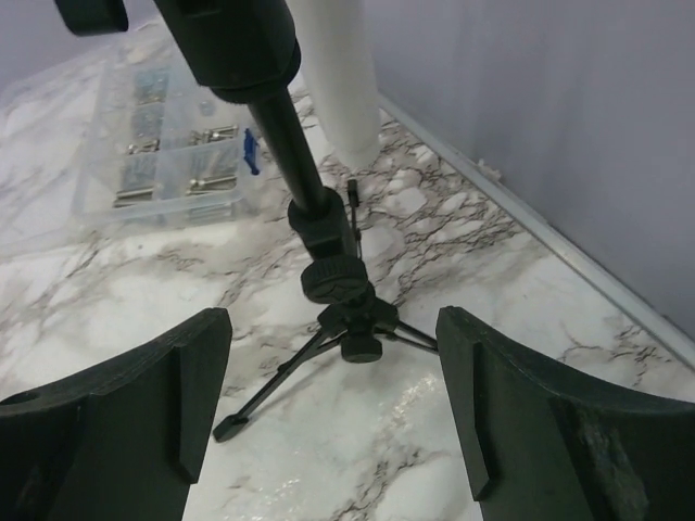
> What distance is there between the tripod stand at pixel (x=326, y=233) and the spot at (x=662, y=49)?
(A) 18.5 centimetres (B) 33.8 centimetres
A
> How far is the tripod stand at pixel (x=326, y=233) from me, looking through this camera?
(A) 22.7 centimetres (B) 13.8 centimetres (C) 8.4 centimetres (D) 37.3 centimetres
B
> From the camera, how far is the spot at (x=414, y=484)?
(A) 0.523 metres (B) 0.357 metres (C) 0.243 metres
C
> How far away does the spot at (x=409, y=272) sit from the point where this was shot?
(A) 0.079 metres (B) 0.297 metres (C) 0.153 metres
B
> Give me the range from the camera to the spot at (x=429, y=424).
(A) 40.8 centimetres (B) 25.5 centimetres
B
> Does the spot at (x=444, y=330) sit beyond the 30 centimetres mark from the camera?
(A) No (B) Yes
A
